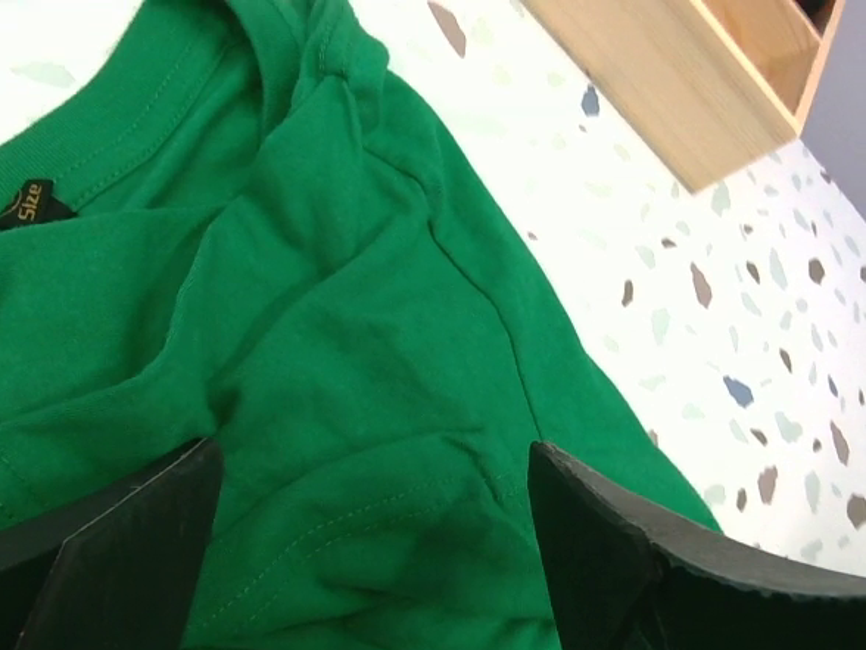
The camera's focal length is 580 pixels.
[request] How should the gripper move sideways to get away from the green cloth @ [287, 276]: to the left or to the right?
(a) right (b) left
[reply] (a)
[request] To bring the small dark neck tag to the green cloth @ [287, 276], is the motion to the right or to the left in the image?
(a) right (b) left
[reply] (a)
